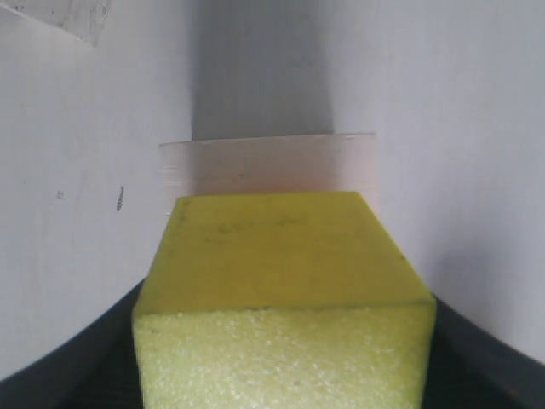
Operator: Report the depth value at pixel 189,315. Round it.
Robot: around 0.08 m
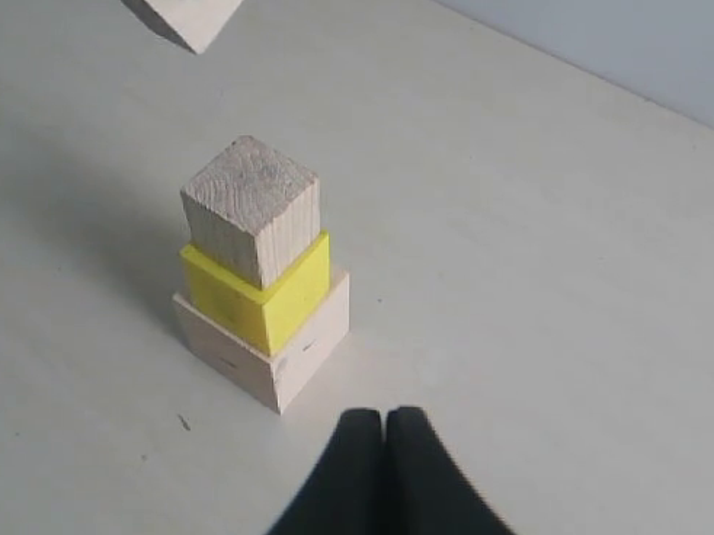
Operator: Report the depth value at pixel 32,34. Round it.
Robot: around 0.71 m
